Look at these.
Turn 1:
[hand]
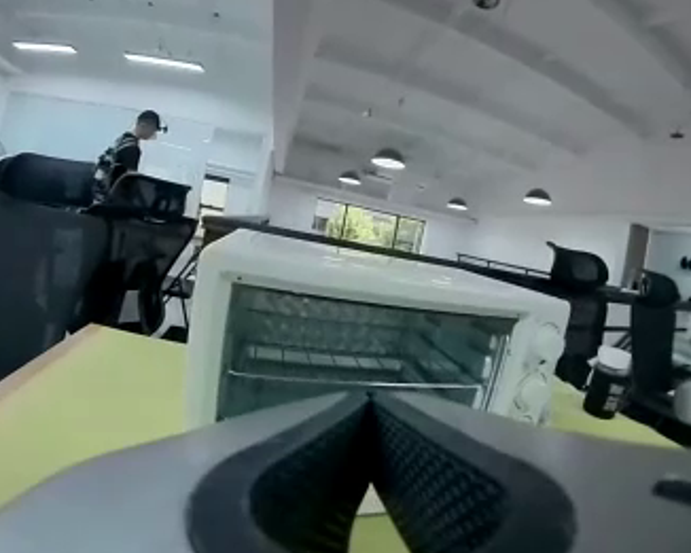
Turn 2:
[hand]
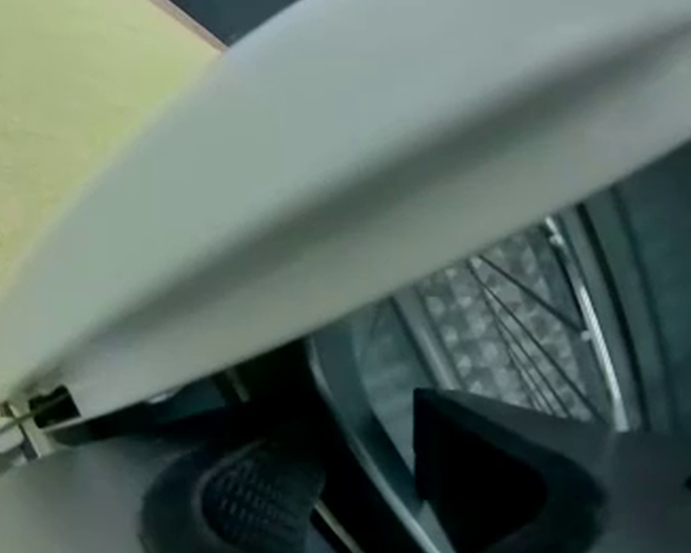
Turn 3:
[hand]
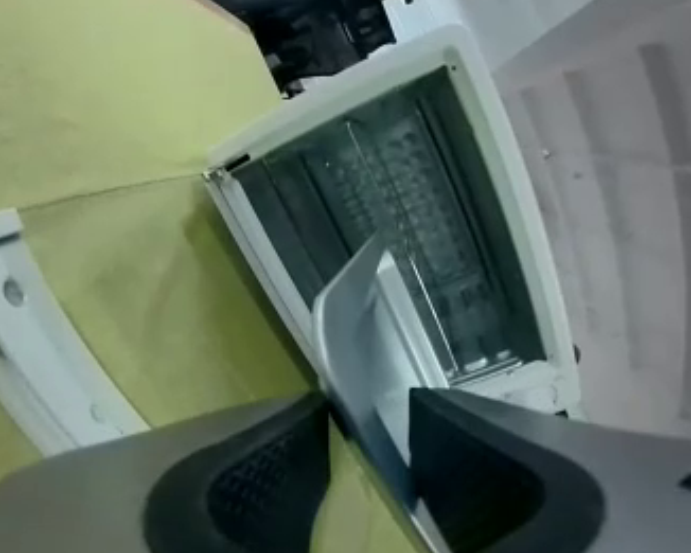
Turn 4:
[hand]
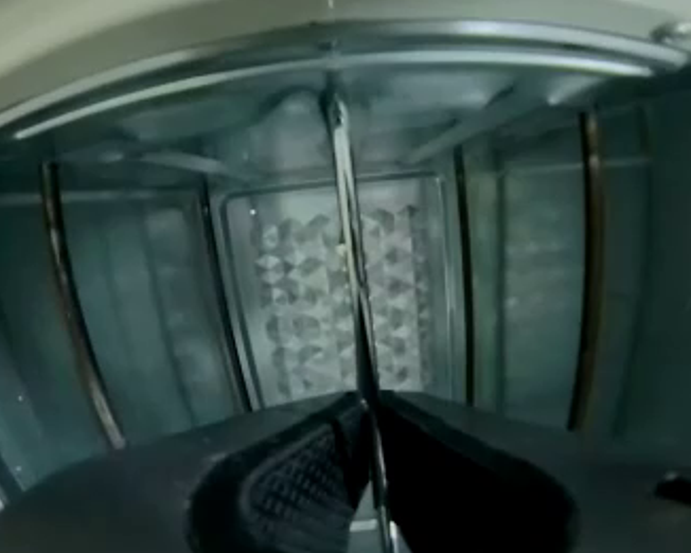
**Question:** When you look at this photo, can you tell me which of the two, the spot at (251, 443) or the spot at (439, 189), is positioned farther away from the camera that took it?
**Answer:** spot at (439, 189)

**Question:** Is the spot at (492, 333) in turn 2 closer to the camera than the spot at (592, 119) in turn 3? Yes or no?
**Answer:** Yes.

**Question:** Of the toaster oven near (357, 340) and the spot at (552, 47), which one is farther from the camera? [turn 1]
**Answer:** spot at (552, 47)

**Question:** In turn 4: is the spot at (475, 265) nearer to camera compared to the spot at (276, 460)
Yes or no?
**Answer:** No.

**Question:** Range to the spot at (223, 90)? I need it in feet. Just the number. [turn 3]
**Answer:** 1.3

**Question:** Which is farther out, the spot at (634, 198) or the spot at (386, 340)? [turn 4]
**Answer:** spot at (386, 340)

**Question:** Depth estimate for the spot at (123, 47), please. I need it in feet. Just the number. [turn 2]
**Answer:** 0.6

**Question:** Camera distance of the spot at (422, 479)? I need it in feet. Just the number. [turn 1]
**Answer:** 0.3

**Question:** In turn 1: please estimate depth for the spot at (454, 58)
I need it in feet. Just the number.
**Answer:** 11.1

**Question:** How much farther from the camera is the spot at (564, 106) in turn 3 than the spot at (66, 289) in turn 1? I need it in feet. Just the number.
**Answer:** 8.7

